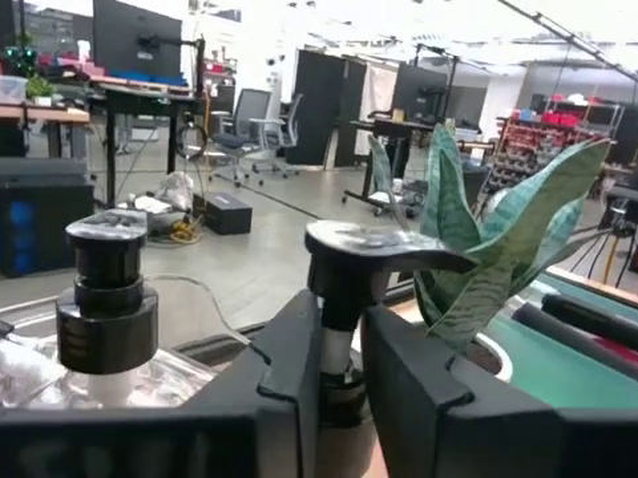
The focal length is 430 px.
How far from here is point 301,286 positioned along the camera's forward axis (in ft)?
8.615

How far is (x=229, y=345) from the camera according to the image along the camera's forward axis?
0.421 metres

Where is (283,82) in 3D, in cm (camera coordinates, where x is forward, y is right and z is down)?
(501.7, -41.8, -182.0)

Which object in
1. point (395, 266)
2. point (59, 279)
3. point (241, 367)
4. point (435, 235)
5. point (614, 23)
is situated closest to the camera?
point (241, 367)

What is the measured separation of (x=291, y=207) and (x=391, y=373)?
4010 millimetres

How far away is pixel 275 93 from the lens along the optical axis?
501.1 centimetres

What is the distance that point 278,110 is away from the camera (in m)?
5.053

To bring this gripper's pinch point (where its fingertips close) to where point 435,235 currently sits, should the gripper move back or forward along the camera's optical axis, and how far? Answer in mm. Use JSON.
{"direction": "forward", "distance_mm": 221}

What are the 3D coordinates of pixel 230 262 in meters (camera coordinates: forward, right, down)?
(2.830, -0.589, 0.155)

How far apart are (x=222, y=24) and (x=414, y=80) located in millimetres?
2071

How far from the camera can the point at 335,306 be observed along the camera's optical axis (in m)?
0.101

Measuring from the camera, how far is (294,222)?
376.0 centimetres

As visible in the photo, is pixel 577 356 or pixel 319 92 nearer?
pixel 577 356

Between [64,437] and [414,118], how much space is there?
4829 millimetres

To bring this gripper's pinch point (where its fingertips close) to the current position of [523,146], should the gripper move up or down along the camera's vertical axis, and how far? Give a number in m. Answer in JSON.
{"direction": "up", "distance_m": 0.963}

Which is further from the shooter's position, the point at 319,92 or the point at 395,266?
the point at 319,92

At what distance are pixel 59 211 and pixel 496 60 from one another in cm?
445.3

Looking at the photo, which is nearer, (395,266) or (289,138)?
(395,266)

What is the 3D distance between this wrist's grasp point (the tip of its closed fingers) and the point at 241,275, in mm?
2619

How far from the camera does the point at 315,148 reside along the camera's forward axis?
17.226 feet

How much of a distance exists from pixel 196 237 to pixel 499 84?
3.694 metres

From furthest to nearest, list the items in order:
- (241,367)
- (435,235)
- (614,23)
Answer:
(614,23), (435,235), (241,367)

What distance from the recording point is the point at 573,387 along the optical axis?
0.392 meters

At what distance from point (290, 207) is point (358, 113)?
177.1cm

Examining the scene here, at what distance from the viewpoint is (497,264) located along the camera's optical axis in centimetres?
28.9

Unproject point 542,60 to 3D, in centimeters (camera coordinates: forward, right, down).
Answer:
(454.3, 231.2, -185.1)

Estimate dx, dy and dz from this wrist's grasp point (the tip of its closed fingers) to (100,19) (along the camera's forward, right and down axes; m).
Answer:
(2.394, -1.313, -1.334)
